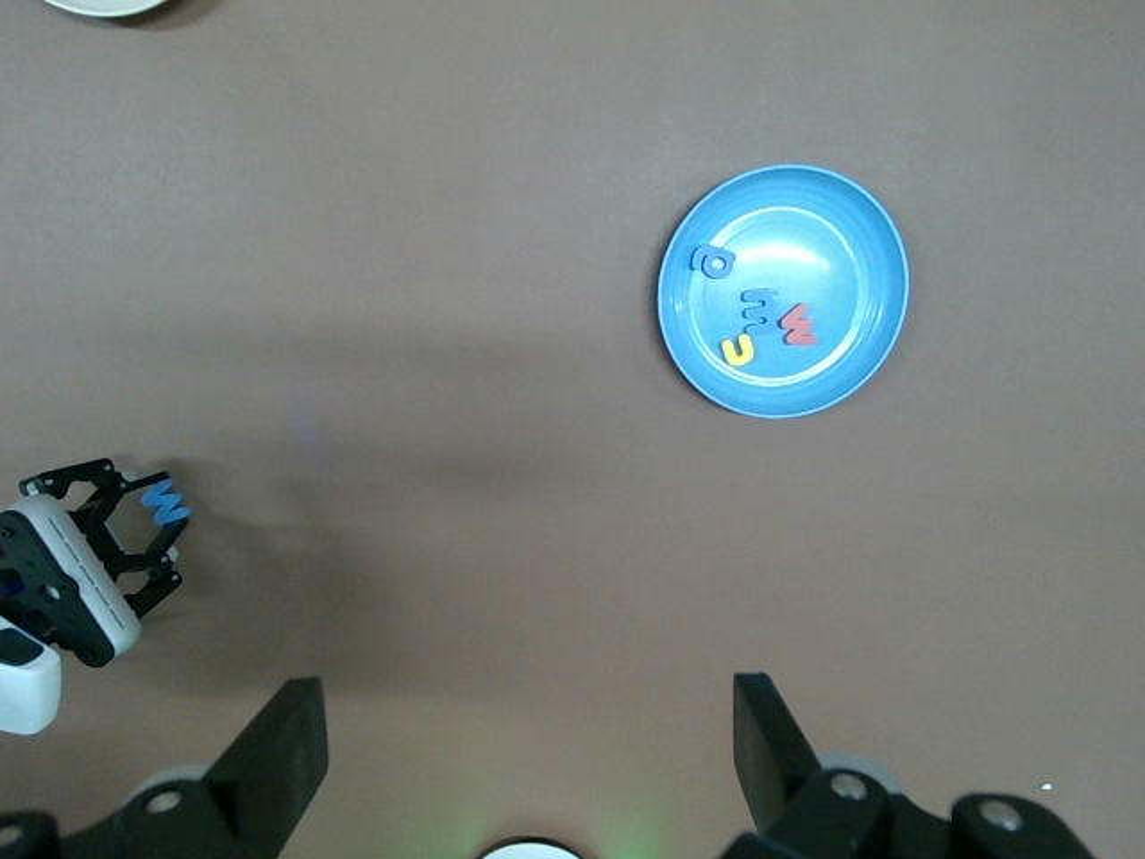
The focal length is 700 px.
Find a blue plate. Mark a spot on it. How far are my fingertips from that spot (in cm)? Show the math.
Where the fingertips would meet: pixel (530, 684), depth ≈ 16.4 cm
Blue plate: pixel (784, 278), depth ≈ 55.7 cm
Ahead = object depth − fingertip depth = 55.7 − 16.4 = 39.3 cm
Right of the fingertips ≈ 17.8 cm
Down from the fingertips ≈ -18.4 cm
Straight-line distance = √(ahead² + right² + down²) = √(39.3² + 17.8² + (-18.4)²) = 46.9 cm
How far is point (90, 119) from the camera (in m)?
0.552
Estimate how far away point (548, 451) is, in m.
0.603
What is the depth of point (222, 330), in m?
0.588
